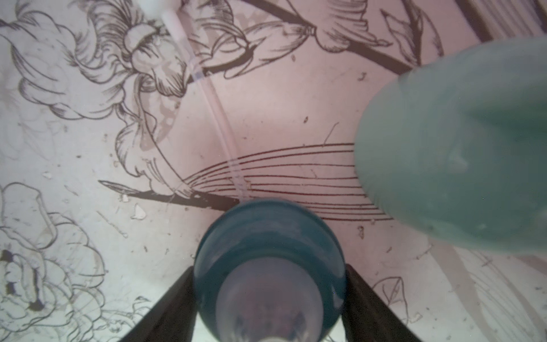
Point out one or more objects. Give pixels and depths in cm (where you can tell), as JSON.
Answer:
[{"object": "teal nipple collar", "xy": [267, 236], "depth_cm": 7.1}, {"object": "clear nipple", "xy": [269, 305]}, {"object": "clear straw", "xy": [206, 89]}]

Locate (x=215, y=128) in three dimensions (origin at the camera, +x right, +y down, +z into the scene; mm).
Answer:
(-25, -17, 91)

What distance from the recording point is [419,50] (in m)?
0.086

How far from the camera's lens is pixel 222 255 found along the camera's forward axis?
0.235 ft

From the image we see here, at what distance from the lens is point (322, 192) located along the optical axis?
0.093 metres

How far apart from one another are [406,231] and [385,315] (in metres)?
0.045

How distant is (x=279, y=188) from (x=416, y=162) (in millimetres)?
54

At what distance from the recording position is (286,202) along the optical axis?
0.085 m

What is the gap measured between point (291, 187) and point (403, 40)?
79 mm

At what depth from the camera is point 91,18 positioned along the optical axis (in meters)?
0.087

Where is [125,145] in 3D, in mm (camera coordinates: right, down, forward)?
(-69, -10, 93)

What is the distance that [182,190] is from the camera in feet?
0.311

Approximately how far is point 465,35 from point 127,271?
7.56 inches

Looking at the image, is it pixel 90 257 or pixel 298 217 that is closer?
pixel 298 217

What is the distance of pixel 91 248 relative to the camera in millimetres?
99

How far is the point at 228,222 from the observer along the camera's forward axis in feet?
0.254
